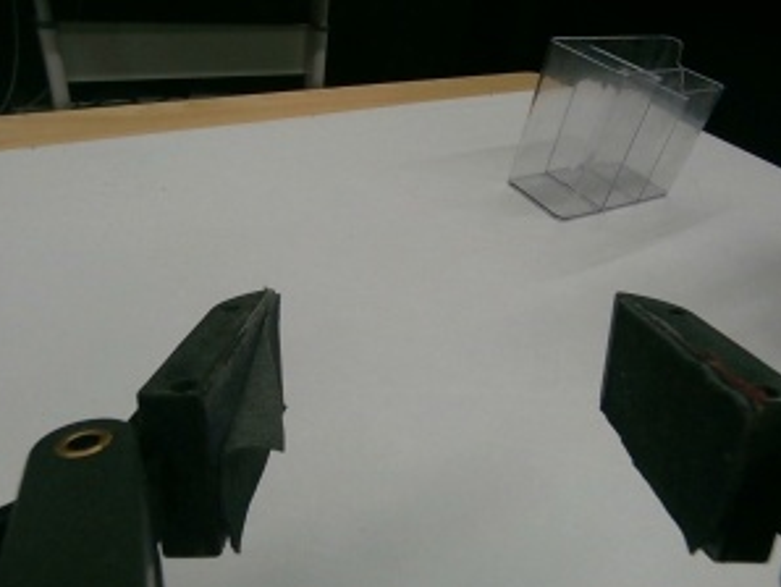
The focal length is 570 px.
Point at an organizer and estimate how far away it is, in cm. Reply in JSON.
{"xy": [617, 121], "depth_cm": 34.9}
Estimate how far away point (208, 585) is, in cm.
17.3
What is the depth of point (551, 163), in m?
0.386
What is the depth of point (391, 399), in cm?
24.2
